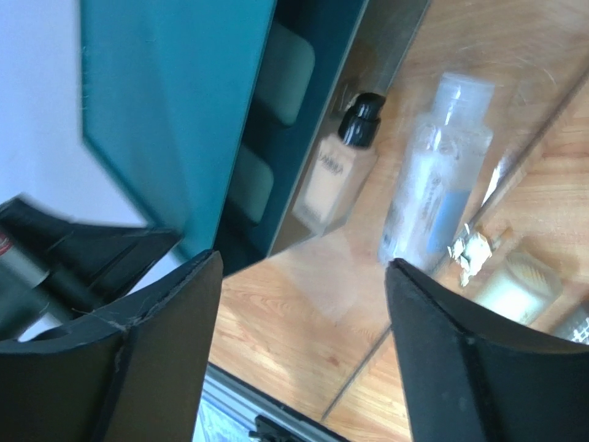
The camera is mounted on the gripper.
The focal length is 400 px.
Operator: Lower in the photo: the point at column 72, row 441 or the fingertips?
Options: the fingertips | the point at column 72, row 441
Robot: the point at column 72, row 441
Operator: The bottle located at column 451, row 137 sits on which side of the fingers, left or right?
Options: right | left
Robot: right
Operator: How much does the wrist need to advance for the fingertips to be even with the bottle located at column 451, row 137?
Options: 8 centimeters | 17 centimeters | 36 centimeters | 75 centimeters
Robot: 8 centimeters
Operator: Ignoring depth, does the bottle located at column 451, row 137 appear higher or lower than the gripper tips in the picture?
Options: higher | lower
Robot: higher
